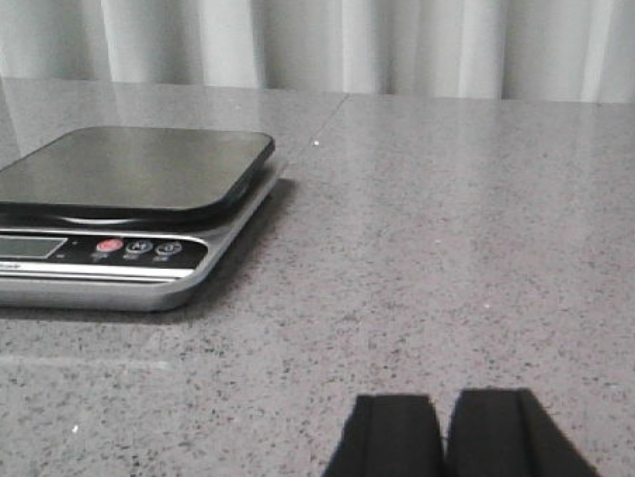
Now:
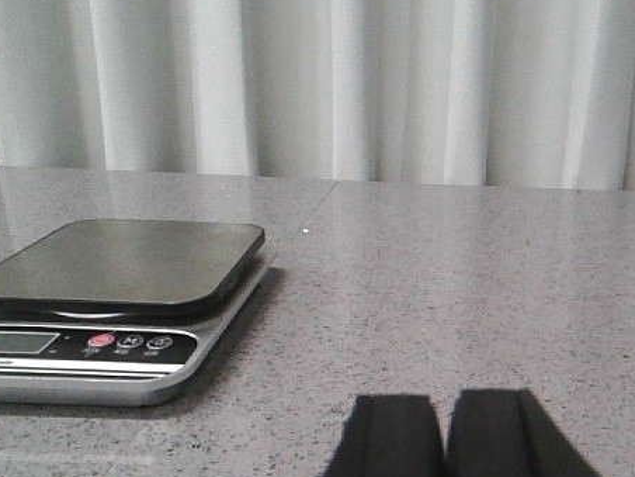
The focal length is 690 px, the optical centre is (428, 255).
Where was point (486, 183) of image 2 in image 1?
[503, 96]
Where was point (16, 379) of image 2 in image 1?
[24, 282]
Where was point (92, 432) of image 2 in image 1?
[103, 336]
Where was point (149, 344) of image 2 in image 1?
[158, 249]
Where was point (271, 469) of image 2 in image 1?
[285, 373]
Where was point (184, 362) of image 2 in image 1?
[195, 267]
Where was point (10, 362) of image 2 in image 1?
[18, 266]
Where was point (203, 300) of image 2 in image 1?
[211, 206]
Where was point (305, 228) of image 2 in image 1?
[316, 140]
